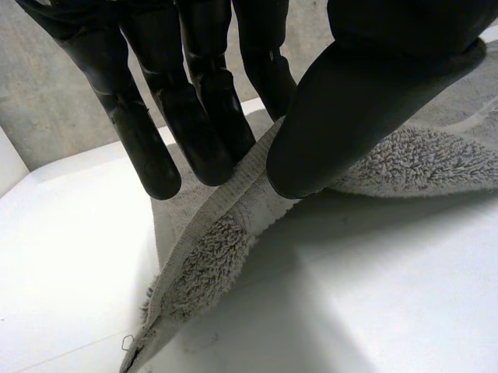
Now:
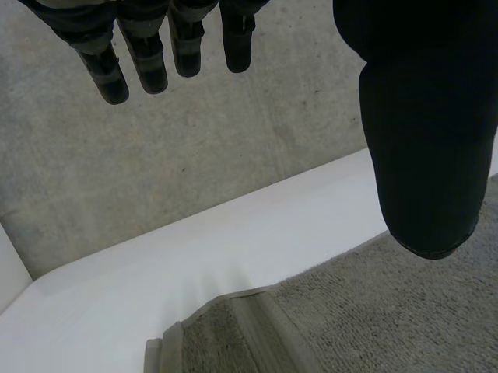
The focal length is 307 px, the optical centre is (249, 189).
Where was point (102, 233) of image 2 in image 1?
[96, 130]
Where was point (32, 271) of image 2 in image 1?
[28, 163]
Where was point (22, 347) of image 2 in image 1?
[25, 219]
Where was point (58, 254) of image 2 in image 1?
[53, 148]
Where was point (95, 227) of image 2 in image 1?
[89, 123]
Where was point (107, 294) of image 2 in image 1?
[104, 181]
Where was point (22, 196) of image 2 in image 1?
[9, 83]
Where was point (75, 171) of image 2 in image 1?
[65, 60]
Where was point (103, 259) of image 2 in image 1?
[99, 154]
